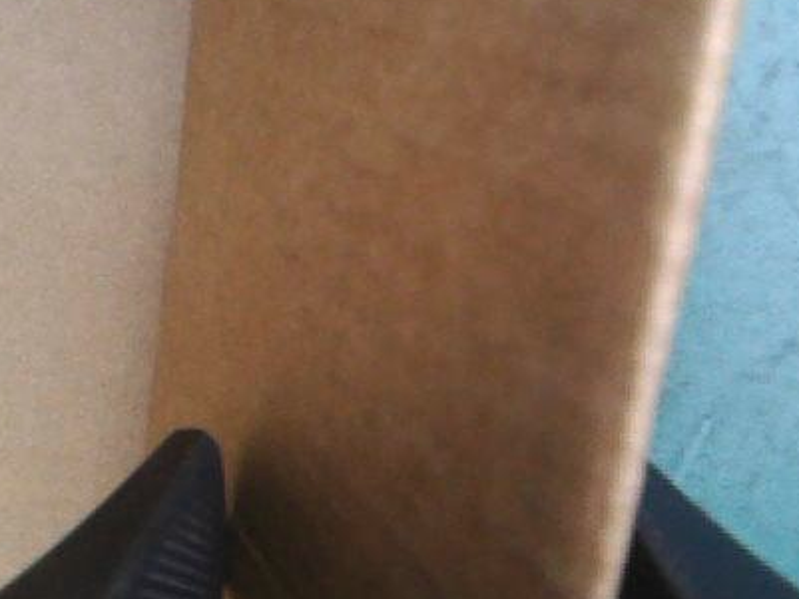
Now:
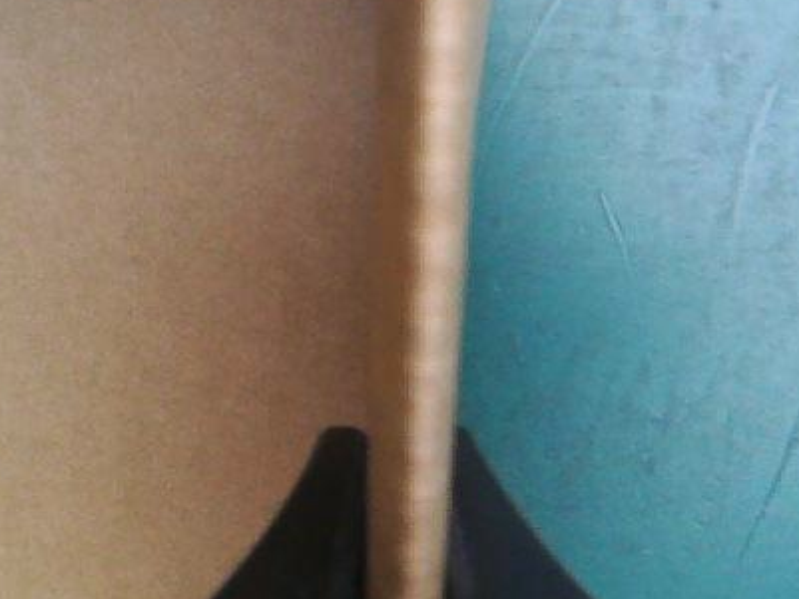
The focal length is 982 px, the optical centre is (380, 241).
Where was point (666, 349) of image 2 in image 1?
out of view
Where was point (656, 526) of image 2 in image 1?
out of view
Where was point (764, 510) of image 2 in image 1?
out of view
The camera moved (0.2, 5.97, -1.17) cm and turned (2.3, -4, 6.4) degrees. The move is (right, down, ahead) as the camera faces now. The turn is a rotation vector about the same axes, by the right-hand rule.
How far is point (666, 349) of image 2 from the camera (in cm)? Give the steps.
Match in image 1: out of view, so can't triangulate
Depth by eye ≈ 19.0 cm
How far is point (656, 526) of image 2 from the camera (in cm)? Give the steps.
Match in image 1: out of view, so can't triangulate
Depth by eye ≈ 19.4 cm
